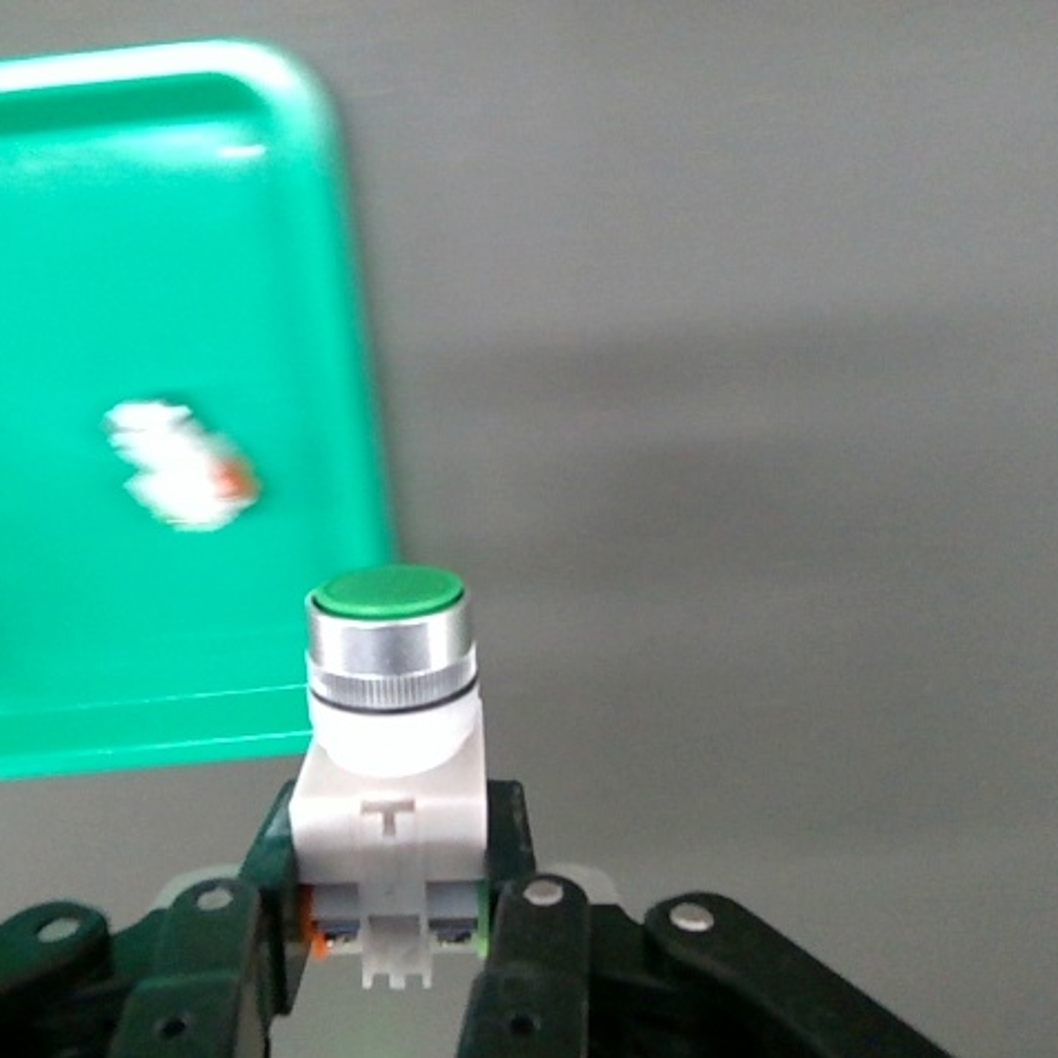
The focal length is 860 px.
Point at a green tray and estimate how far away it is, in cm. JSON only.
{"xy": [10, 254], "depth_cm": 38.1}
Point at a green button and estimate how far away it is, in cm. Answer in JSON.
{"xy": [403, 590], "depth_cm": 14.3}
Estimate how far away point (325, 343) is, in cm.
39.8
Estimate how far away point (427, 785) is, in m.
0.135
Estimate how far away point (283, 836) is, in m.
0.138
